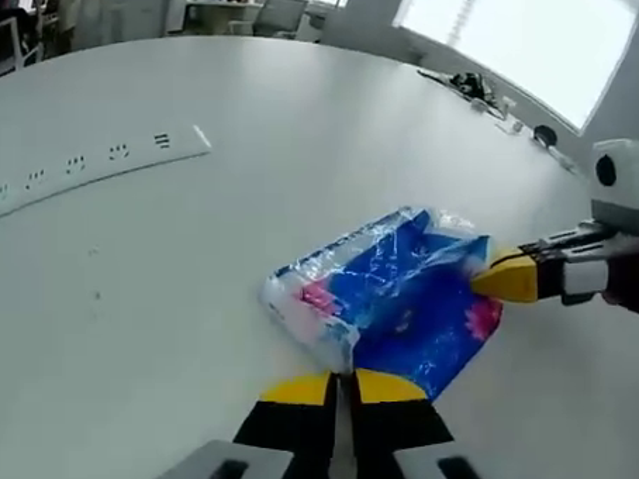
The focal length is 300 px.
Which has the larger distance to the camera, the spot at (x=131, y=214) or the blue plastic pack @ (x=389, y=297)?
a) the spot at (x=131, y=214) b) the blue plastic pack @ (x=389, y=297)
a
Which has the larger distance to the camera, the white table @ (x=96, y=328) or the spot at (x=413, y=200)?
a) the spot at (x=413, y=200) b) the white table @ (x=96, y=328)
a
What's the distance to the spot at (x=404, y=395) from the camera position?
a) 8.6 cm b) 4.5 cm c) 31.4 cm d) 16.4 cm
a
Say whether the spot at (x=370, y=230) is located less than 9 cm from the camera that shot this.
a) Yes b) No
b
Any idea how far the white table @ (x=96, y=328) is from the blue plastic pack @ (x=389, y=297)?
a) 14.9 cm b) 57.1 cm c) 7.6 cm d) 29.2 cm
a
